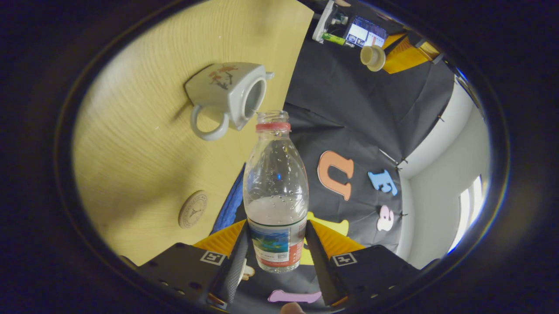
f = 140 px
nearer the camera, the spot at (295, 83) or the spot at (274, 213)	the spot at (274, 213)
the spot at (279, 140) range from camera	4 inches
lens-to-spot at (295, 221) distance	4 inches
which nearer the spot at (281, 212) or the spot at (351, 143)	the spot at (281, 212)
camera range to the spot at (391, 180)	41 inches
